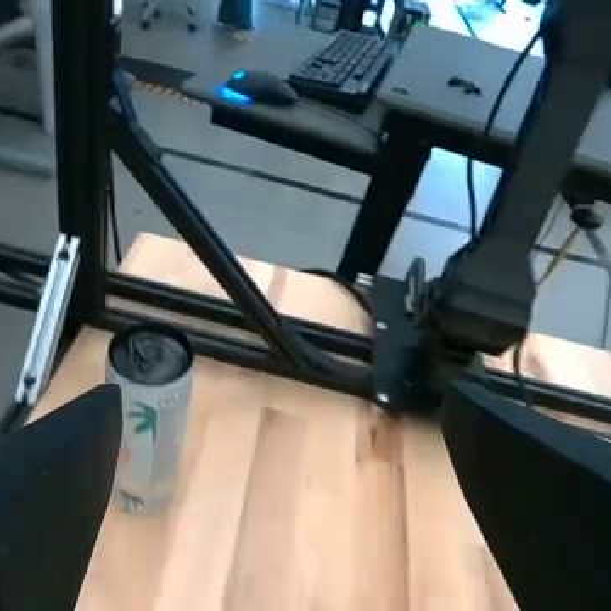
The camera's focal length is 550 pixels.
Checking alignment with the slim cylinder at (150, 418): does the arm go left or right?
left
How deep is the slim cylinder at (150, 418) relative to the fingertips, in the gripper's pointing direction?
8.0 in
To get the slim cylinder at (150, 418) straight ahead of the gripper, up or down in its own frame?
down
